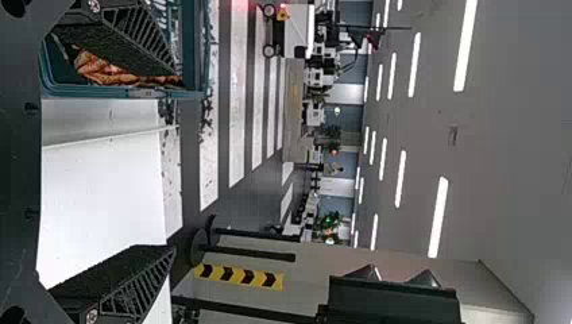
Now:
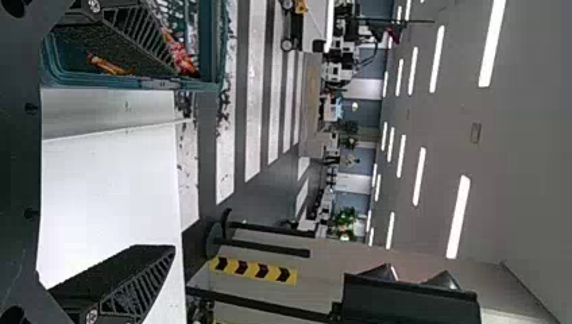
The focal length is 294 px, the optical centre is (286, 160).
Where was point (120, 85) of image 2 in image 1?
[107, 95]
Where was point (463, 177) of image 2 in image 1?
[442, 179]
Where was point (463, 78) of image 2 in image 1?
[439, 83]
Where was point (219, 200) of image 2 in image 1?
[203, 207]
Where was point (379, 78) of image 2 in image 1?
[360, 83]
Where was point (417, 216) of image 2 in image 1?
[400, 218]
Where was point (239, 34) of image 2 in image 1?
[221, 40]
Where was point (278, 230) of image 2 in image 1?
[263, 235]
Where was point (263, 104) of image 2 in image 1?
[246, 110]
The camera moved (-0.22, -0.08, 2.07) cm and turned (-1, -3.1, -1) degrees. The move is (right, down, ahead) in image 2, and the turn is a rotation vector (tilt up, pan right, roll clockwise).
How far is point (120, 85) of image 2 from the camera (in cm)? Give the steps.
In image 1: (107, 95)
Lens distortion: small
With the camera's turn undone = (107, 95) rotated by (1, 3.1, 1) degrees = (129, 89)
Parallax in x = 129 - 120 = 9 px, too small to triangulate
Estimated depth ~ 25.8 cm
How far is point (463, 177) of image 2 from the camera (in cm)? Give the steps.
In image 1: (442, 179)
Lens distortion: small
With the camera's turn undone = (442, 179) rotated by (1, 3.1, 1) degrees = (462, 177)
Parallax in x = 462 - 463 = -1 px, too small to triangulate
Estimated depth ~ 390.4 cm
